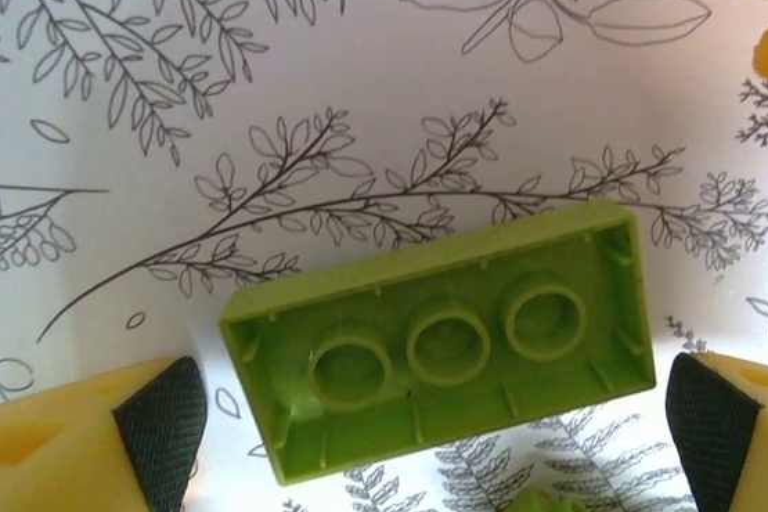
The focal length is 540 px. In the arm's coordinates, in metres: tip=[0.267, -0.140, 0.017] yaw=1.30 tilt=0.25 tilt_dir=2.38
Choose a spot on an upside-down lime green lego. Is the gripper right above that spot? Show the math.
Upside-down lime green lego: pixel (440, 356)
Going straight down, the gripper lands at: (434, 380)
Gap right in the image ≈ 0.002 m
Gap up in the image ≈ 0.006 m
Image right, in the arm's axes = (cos(yaw), sin(yaw)) = (cos(1.30), sin(1.30)) = (0.267, 0.964)
Image up, in the arm's axes = (-sin(yaw), cos(yaw)) = (-0.964, 0.267)
Move = gap right · image right + gap up · image up = 0.002 · (0.267, 0.964) + 0.006 · (-0.964, 0.267) = (-0.005, 0.004) m
New position = tip + move = (0.267, -0.140) + (-0.005, 0.004) = (0.262, -0.136) m
Distance to move = √((-0.005)² + 0.004²) = 0.006 m
Lined up (within 0.02 m)? 0.006 < 0.02, so yes
